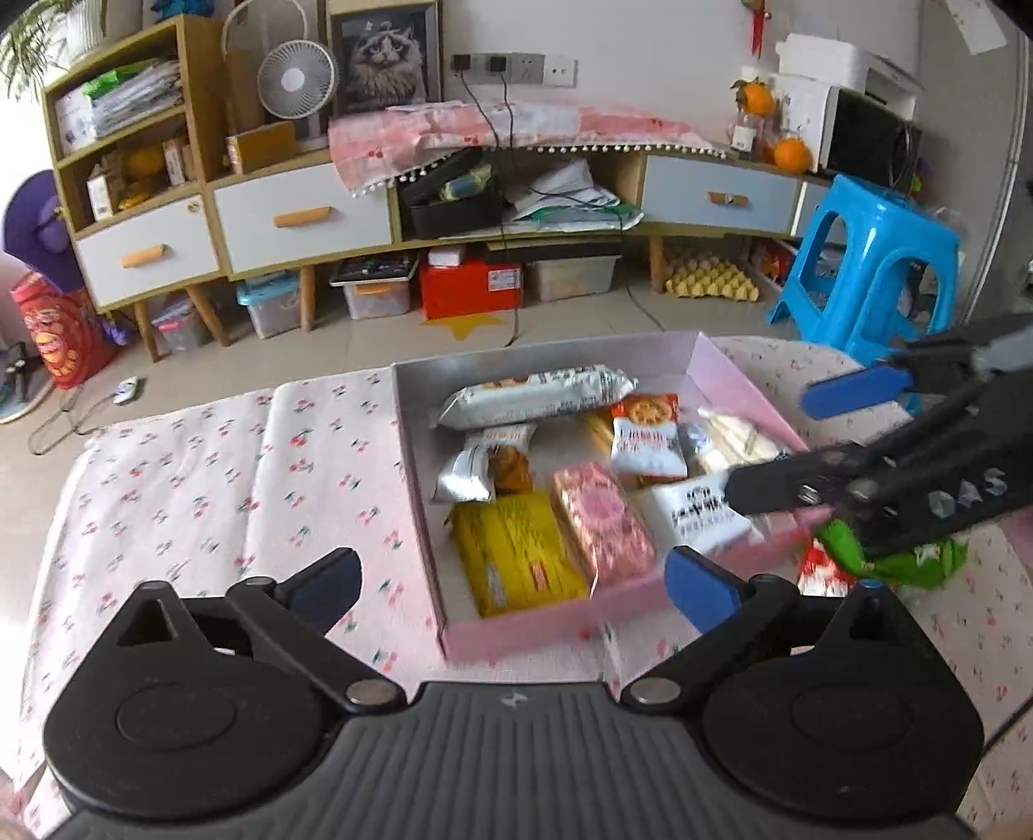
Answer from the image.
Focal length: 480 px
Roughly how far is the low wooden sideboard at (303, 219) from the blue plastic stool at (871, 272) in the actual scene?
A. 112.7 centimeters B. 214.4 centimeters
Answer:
A.
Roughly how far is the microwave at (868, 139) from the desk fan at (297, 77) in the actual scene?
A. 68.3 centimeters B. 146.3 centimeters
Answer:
B.
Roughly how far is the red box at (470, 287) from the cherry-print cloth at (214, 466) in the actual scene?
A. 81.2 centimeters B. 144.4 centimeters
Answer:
A.
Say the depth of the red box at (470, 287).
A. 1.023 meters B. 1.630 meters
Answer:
A.
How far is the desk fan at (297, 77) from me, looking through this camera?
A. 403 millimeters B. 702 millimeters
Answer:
B.
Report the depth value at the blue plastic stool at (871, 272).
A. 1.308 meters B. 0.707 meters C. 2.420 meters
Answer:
B.
